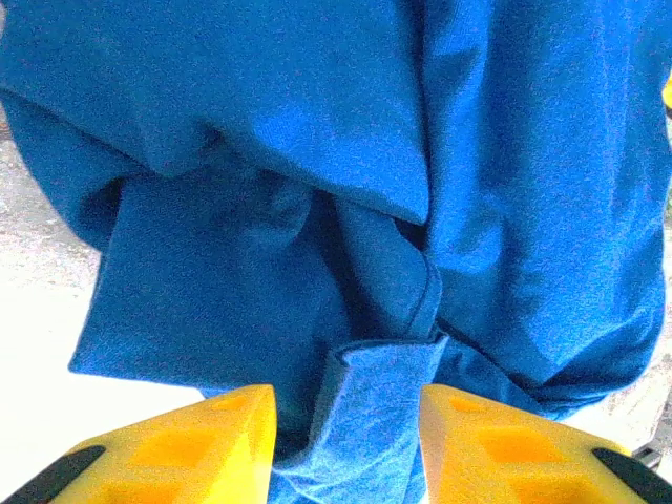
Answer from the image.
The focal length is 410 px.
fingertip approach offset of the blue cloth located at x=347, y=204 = 0.049 m
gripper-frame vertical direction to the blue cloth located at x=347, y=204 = up
